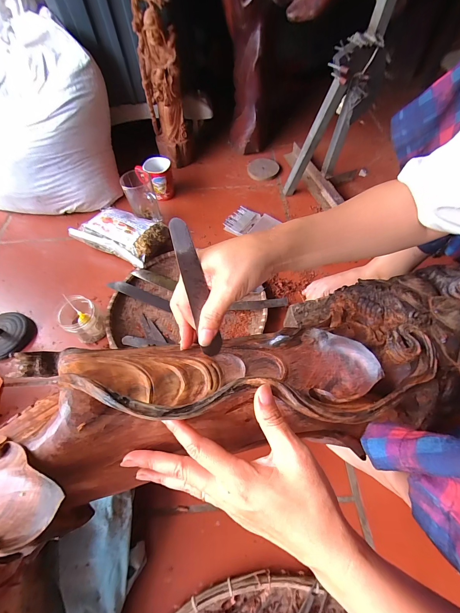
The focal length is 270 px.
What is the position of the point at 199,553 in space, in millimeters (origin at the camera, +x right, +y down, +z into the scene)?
(-46, 367, 386)

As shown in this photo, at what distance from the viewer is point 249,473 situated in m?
0.20

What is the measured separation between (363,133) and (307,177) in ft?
0.88

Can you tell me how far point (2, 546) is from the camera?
172 mm

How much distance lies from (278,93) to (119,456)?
1362 mm

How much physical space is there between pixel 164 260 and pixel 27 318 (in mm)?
338

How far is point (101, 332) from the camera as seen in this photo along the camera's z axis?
1.872ft

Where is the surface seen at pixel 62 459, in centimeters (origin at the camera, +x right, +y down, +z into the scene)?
(-13.4, 12.2, 20.8)

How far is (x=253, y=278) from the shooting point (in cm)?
24.5

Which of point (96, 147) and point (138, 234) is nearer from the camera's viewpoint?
point (138, 234)

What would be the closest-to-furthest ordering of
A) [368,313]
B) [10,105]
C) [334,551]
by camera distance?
[334,551], [368,313], [10,105]

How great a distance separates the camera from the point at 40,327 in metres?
0.60

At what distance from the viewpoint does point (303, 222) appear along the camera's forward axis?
272 mm

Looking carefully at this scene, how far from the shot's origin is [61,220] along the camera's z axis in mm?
795

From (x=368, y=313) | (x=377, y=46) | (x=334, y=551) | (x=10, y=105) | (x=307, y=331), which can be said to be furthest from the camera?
(x=10, y=105)

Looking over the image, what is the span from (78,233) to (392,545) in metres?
0.87

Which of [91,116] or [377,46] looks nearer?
[377,46]

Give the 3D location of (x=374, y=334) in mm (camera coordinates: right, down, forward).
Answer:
(166, 33, 312)

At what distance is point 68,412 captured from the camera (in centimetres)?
21.7

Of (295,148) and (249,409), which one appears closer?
(249,409)

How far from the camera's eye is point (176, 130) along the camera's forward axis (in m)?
0.84

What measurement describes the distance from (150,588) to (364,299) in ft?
1.63

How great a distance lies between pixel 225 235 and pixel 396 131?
430 millimetres
